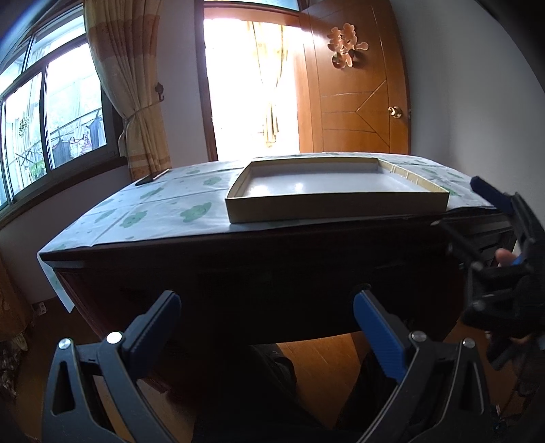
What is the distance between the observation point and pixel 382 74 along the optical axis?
2.090ft

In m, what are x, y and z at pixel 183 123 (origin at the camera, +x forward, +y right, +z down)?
(0.961, -0.449, -0.595)

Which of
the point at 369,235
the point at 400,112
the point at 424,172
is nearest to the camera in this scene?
the point at 369,235

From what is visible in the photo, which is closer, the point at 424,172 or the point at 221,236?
the point at 221,236

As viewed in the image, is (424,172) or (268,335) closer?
(268,335)

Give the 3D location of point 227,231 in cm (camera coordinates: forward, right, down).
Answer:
(19.0, -3.6, -0.1)

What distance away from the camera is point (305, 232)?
18.4cm

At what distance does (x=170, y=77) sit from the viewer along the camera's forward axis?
2.654ft

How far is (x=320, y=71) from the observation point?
998mm

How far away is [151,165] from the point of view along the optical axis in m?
0.905

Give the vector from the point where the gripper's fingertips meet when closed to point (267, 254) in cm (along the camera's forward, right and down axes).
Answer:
(5.8, 0.1, -1.5)

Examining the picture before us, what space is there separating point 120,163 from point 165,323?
3.778 feet

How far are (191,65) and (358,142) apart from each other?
3.331 ft

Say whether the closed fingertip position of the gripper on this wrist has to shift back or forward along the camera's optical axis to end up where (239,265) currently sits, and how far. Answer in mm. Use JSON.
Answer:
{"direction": "forward", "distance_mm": 62}

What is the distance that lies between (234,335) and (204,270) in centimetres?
9.0

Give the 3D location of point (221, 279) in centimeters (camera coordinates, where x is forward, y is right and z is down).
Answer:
(19.8, -4.4, 4.5)

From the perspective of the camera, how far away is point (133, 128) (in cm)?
79.5

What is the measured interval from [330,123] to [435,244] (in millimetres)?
1183

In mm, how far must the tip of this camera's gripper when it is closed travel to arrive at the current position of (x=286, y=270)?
64

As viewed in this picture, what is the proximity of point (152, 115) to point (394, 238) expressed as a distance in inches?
44.51

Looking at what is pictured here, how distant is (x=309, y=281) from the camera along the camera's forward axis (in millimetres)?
195

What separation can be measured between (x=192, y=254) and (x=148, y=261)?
0.055 meters

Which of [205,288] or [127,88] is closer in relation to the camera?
[205,288]

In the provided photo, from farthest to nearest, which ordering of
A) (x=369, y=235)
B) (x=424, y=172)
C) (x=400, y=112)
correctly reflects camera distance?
(x=400, y=112) > (x=424, y=172) > (x=369, y=235)

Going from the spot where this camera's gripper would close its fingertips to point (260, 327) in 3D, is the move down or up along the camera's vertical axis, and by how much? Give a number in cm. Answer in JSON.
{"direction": "down", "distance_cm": 7.0}

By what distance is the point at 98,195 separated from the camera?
868mm

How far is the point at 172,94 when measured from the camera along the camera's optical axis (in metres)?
0.862
